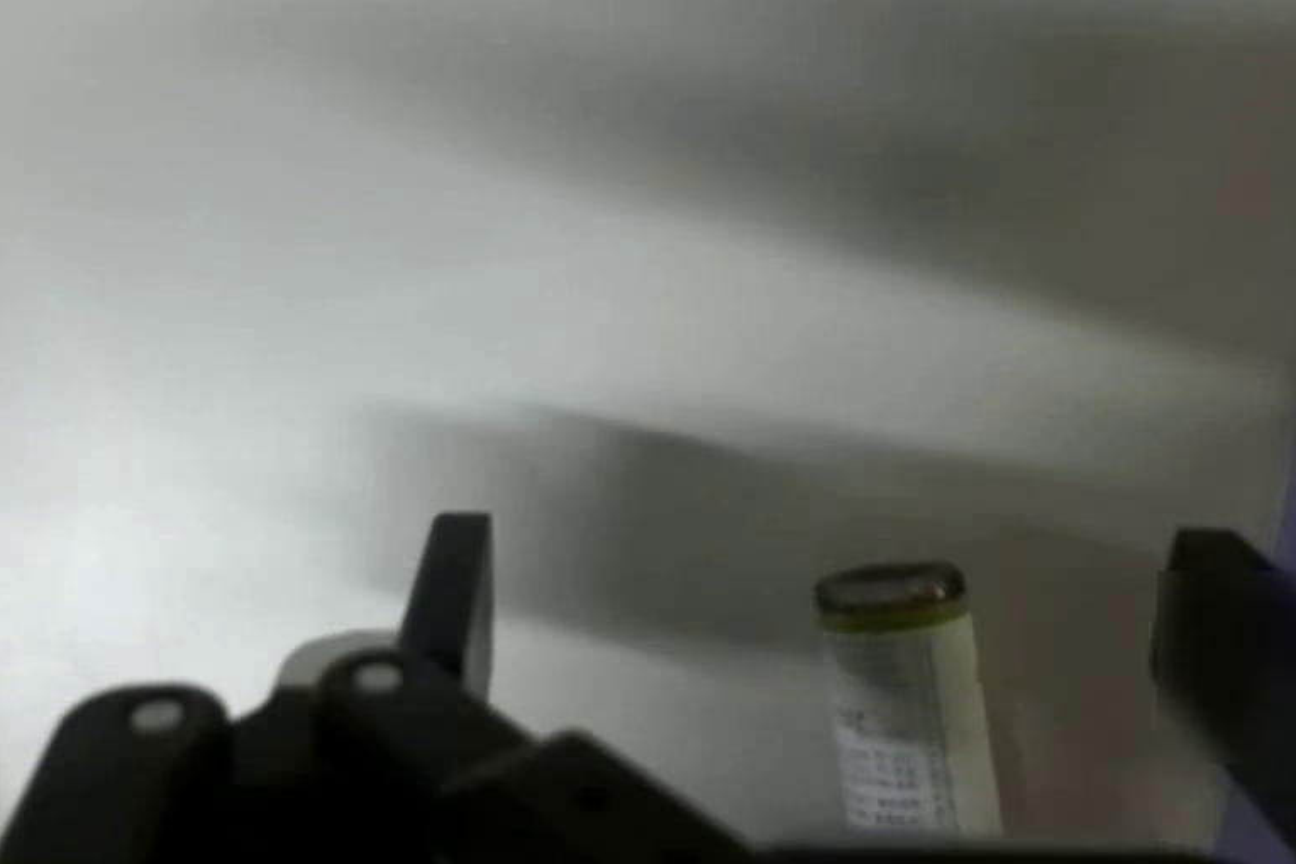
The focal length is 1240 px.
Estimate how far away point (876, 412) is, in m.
0.214
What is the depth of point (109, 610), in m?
0.207
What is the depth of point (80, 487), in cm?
20.6
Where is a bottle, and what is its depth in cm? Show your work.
Pixel: (910, 732)
Opposite edges: (830, 714), (983, 693)
Size in pixels = sqrt((983 - 830)**2 + (714 - 693)**2) = 154 px
Physical size ~ 2.4 cm
Distance = focal length * physical size / size in pixels = 1240 * 2.4 / 154 = 19.3 cm
